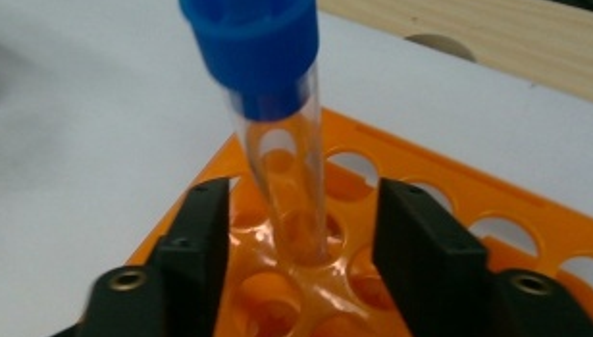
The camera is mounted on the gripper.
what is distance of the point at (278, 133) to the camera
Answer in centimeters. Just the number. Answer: 6.3
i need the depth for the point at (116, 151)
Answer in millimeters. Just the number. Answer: 191
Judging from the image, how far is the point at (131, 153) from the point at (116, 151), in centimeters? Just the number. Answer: 0.8
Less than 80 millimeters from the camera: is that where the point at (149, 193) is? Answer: no
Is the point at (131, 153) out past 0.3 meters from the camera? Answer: no
